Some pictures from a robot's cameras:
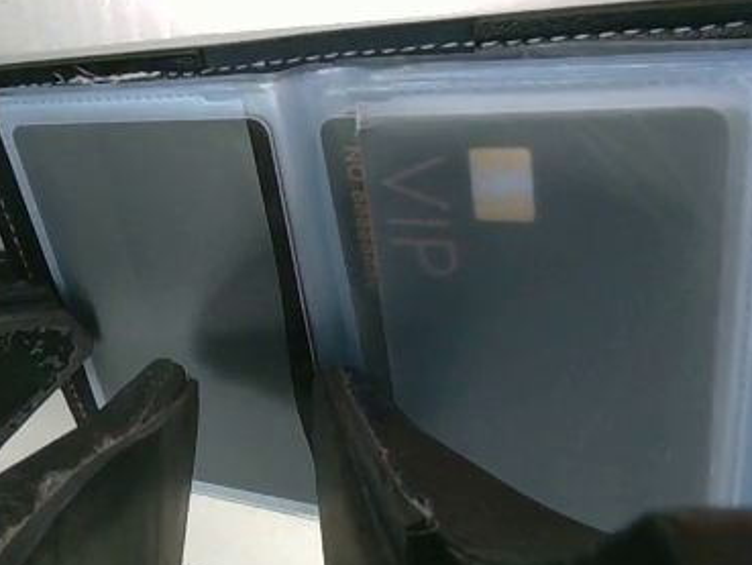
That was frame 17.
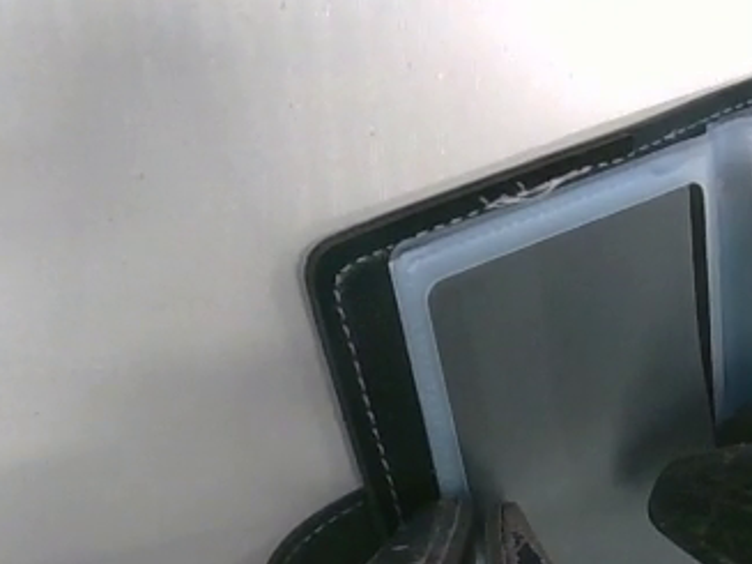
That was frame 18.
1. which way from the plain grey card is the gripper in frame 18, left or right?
left
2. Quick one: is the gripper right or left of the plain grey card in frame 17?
right
